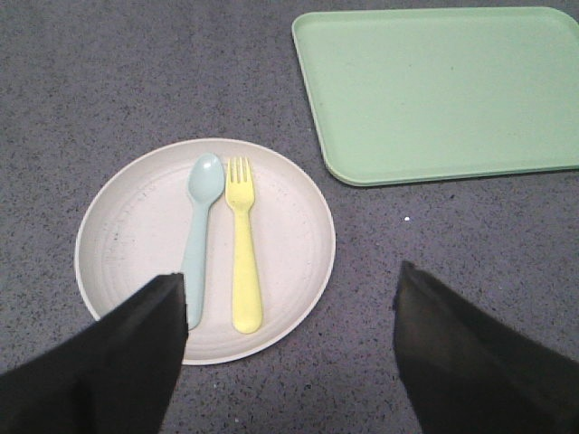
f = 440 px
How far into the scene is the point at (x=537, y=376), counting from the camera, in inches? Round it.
Around 3 inches
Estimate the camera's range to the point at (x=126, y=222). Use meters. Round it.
Around 0.38 meters
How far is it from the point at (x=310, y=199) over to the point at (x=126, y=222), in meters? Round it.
Around 0.16 meters
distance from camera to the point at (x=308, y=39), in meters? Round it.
Around 0.54 meters
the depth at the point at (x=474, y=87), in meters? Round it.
Around 0.51 meters
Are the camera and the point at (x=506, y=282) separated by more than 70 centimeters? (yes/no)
No
